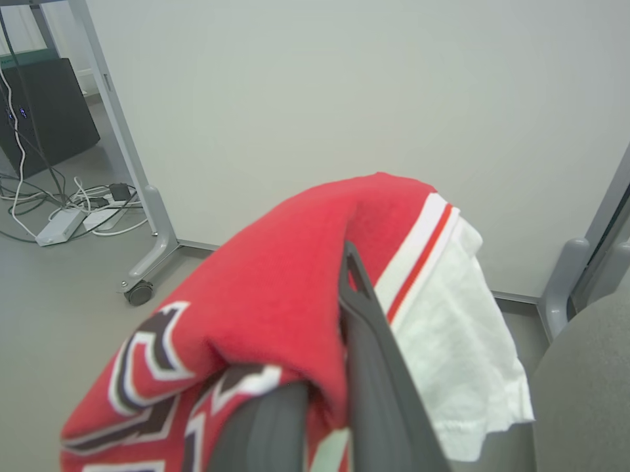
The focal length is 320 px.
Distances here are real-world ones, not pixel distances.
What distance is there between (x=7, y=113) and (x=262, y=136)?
139.5cm

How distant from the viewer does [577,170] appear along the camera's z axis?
0.486 metres

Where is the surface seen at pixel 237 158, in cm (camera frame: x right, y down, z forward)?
(-16.3, -16.5, 68.5)

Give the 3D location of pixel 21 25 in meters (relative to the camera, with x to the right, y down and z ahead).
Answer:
(-1.290, -0.924, 1.375)

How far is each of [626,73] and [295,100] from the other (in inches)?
19.53

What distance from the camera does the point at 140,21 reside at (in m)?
0.580

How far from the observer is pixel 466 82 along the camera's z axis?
470 mm

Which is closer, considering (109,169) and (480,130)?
(480,130)

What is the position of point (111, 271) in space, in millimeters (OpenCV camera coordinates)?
(-576, 99, 929)

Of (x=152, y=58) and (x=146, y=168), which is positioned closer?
(x=152, y=58)

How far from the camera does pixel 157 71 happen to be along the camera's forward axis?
24.69 inches

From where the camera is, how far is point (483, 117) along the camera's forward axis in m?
0.488

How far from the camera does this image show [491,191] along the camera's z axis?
551mm

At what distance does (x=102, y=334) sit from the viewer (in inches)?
29.44

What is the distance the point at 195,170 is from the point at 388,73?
1.538 feet

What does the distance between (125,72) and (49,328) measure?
613mm

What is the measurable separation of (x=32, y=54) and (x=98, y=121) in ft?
2.022

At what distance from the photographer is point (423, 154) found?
0.554m

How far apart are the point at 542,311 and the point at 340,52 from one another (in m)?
0.641

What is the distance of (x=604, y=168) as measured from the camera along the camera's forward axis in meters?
0.470

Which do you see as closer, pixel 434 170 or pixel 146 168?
pixel 434 170

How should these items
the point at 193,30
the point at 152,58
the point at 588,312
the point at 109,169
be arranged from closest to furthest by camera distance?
1. the point at 588,312
2. the point at 193,30
3. the point at 152,58
4. the point at 109,169

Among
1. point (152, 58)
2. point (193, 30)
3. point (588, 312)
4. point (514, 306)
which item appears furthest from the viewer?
point (514, 306)
